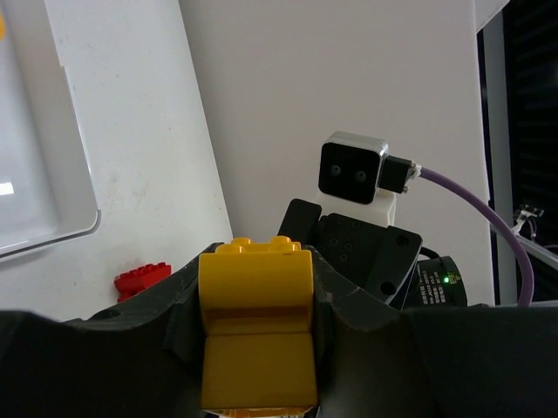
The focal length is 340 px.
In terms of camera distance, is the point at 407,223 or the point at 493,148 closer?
the point at 407,223

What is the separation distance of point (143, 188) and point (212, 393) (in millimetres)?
378

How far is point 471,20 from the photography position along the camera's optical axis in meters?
0.63

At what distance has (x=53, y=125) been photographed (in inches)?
10.66

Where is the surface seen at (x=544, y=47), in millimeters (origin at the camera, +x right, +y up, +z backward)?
(2226, 1406, -2853)

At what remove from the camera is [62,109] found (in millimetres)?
268

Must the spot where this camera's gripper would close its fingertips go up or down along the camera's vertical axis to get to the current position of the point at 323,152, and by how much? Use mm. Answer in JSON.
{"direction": "up", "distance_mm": 59}

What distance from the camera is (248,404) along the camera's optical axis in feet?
0.29

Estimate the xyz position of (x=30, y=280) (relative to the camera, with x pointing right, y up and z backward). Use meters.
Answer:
(-0.189, -0.051, -0.255)

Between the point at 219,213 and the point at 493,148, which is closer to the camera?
the point at 219,213

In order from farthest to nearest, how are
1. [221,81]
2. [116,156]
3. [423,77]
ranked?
[221,81], [423,77], [116,156]

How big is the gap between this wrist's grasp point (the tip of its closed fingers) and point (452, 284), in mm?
176

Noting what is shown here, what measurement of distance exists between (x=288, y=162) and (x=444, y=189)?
33.2 centimetres

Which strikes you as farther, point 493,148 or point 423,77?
point 493,148

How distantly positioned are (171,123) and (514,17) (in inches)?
150.66

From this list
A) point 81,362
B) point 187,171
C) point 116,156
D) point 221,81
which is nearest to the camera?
point 81,362

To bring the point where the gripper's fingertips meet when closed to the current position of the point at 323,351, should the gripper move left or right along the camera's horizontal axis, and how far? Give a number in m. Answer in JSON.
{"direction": "right", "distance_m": 0.017}

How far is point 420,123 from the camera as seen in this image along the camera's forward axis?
0.68 meters

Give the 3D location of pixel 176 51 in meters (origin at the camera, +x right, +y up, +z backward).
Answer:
(-0.183, 0.284, -0.593)

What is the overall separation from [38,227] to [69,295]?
0.07 metres

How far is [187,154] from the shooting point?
0.57 metres

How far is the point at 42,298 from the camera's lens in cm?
26.3

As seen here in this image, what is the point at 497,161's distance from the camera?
11.624 ft

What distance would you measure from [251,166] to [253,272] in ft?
2.15

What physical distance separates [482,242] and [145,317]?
80.2cm

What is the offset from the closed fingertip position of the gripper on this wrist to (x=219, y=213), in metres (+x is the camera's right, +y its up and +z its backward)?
(-0.117, 0.016, -0.533)

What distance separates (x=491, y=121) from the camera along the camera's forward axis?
3460 mm
